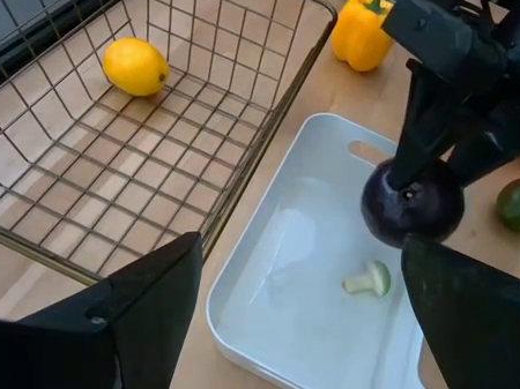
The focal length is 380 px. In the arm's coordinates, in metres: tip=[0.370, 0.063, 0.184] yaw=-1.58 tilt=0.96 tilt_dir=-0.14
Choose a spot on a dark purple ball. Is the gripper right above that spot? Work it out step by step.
Dark purple ball: pixel (413, 202)
Spot straight below the gripper: (240, 354)
Offset right in the image ≈ 0.103 m
Offset up in the image ≈ 0.085 m
Image right, in the arm's axes = (cos(yaw), sin(yaw)) = (cos(-1.58), sin(-1.58)) = (-0.009, -1.000)
Image up, in the arm's axes = (-sin(yaw), cos(yaw)) = (1.000, -0.009)
Move = offset right * image right + offset up * image up = 0.103 * (-0.009, -1.000) + 0.085 * (1.000, -0.009) = (0.084, -0.104) m
Target = tip + move = (0.370, 0.063) + (0.084, -0.104) = (0.454, -0.041) m
Length of the move = sqrt(0.084^2 + (-0.104)^2) = 0.134 m
Lined up (within 0.02 m)? 0.134 >= 0.02, so no
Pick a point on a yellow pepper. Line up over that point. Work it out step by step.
Yellow pepper: pixel (361, 31)
Spot straight below the gripper: (240, 354)
Offset right in the image ≈ 0.115 m
Offset up in the image ≈ 0.331 m
Image right, in the arm's axes = (cos(yaw), sin(yaw)) = (cos(-1.58), sin(-1.58)) = (-0.009, -1.000)
Image up, in the arm's axes = (-sin(yaw), cos(yaw)) = (1.000, -0.009)
Move = offset right * image right + offset up * image up = 0.115 * (-0.009, -1.000) + 0.331 * (1.000, -0.009) = (0.330, -0.118) m
Target = tip + move = (0.370, 0.063) + (0.330, -0.118) = (0.700, -0.055) m
Length of the move = sqrt(0.330^2 + (-0.118)^2) = 0.350 m
Already lined up (within 0.02 m)? 0.350 >= 0.02, so no
